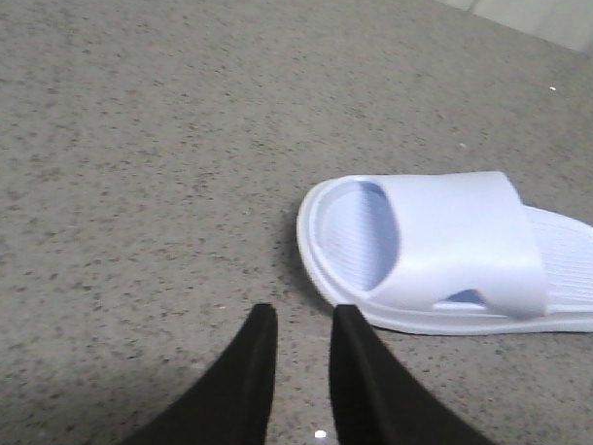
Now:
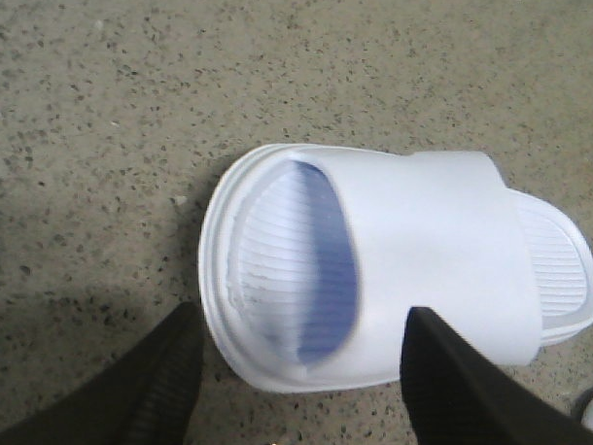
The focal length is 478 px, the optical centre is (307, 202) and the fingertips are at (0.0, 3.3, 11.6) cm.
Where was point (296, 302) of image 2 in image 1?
[362, 258]
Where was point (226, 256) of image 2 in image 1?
[314, 221]
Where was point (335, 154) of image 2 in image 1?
[387, 176]
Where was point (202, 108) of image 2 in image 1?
[300, 162]
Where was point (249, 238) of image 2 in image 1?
[329, 222]
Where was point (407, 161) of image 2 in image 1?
[438, 178]
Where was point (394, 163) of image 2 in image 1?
[428, 179]
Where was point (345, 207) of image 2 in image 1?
[392, 201]
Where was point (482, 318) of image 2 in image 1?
[490, 266]
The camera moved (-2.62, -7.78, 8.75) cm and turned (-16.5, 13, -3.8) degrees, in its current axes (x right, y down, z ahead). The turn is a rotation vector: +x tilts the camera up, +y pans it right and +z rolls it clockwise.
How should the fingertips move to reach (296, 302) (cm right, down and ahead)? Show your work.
In image 1: (362, 258)
Lens distortion: small
Corrected for the turn = (362, 258) rotated by (16.5, -13, 3.8) degrees = (253, 119)
Shift in y = 119 - 302 = -183 px
Pixels from centre = 119 - 202 = -83 px
Depth = (focal length * move down - pixels from centre * move ahead) / shift = (478 * (-7.78) - (-83) * 8.75) / (-183) = (-3718.84 - (-726.25)) / (-183) = -2992.59 / (-183) = 16.4 cm
Right of the camera = (x - centre x) * depth / focal length = (296 - 307) * 16.4 / 478 = -0.4 cm
Down from the camera = (y - centre y) * depth / focal length = (302 - 202) * 16.4 / 478 = 3.4 cm
Offset = (right, down, depth) - fingertips = (-0.4, 3.4, 16.4) - (0.0, 3.3, 11.6) = (-0.4, 0.1, 4.8) cm
Between the fingers? no
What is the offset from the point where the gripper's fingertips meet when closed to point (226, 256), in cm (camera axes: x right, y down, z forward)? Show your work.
In image 1: (314, 221)
Lens distortion: small
Corrected for the turn = (314, 221) rotated by (16.5, -13, 3.8) degrees = (205, 76)
Shift in y = 76 - 256 = -180 px
Pixels from centre = 76 - 202 = -126 px
Depth = (focal length * move down - pixels from centre * move ahead) / shift = (478 * (-7.78) - (-126) * 8.75) / (-180) = (-3718.84 - (-1102.5)) / (-180) = -2616.34 / (-180) = 14.5 cm
Right of the camera = (x - centre x) * depth / focal length = (226 - 307) * 14.5 / 478 = -2.5 cm
Down from the camera = (y - centre y) * depth / focal length = (256 - 202) * 14.5 / 478 = 1.6 cm
Offset = (right, down, depth) - fingertips = (-2.5, 1.6, 14.5) - (0.0, 3.3, 11.6) = (-2.5, -1.7, 2.9) cm
Between the fingers? no
